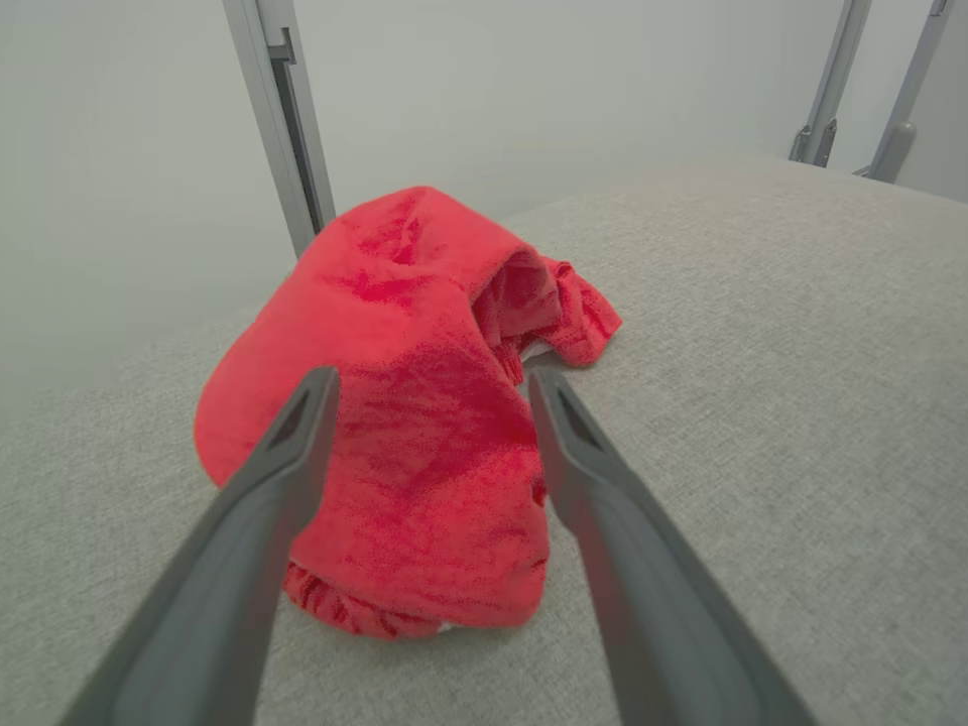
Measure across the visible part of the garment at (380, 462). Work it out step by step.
Physical span ≈ 12.9 cm
Endpoints: (333, 624), (456, 202)
Apparent span = √((456 − 333)² + (624 − 202)²) = 440 px
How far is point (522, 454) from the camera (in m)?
0.135
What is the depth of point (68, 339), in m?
0.528
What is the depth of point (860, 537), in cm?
16.4
